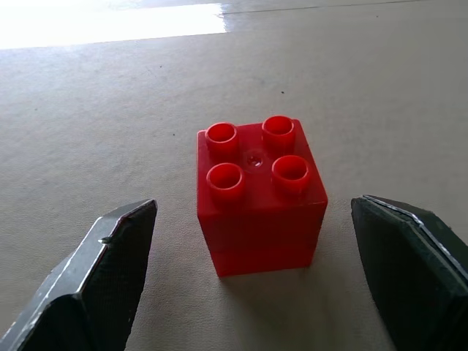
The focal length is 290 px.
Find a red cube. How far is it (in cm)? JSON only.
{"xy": [262, 200], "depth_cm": 7.6}
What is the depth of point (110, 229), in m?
0.071
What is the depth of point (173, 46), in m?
0.205
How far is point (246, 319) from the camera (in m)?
0.089
